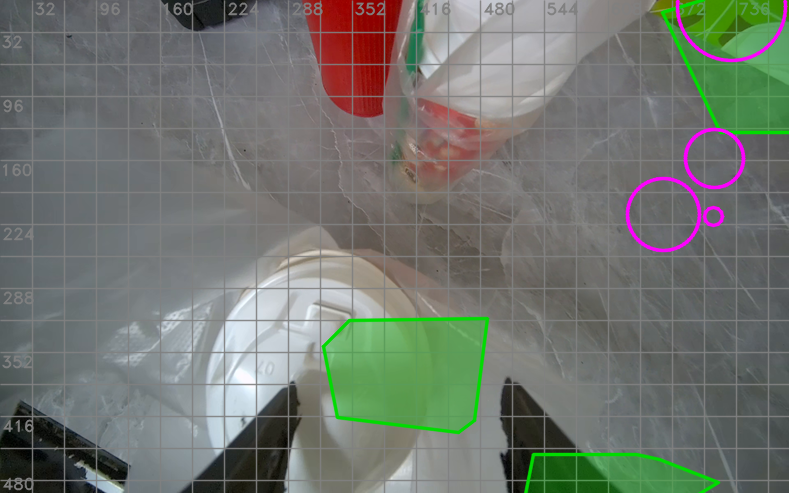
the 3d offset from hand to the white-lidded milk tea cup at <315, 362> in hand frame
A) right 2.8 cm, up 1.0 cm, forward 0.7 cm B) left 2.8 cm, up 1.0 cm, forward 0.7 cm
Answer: B
